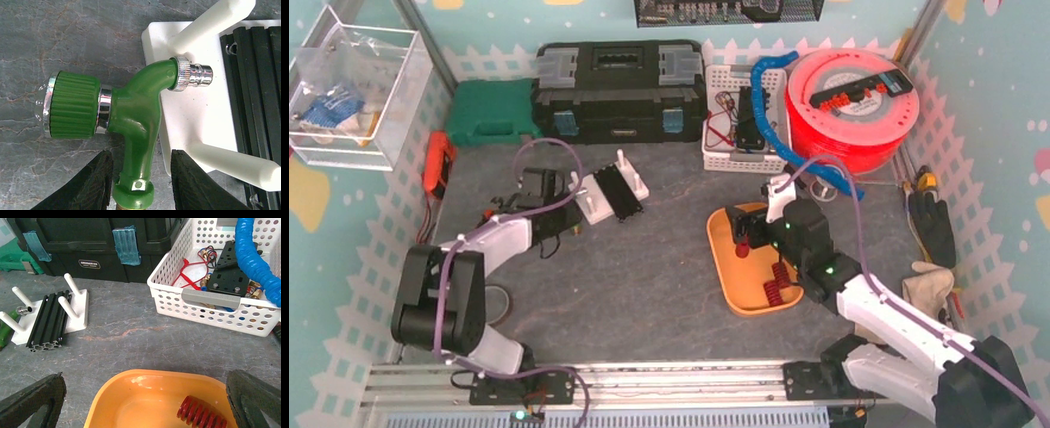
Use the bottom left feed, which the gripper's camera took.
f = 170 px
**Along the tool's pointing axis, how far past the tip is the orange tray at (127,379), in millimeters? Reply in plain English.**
Depth-wise, along the approach, the orange tray at (127,379) lies in front of the fingers by 82 millimeters.

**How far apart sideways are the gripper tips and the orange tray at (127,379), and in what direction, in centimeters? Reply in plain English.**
The side-to-side move that centers the gripper on the orange tray at (127,379) is 1.7 centimeters to the left.

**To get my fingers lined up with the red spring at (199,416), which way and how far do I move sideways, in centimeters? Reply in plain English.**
With respect to the gripper tips, the lateral displacement of the red spring at (199,416) is 6.8 centimeters to the right.

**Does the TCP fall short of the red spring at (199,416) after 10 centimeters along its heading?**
nope

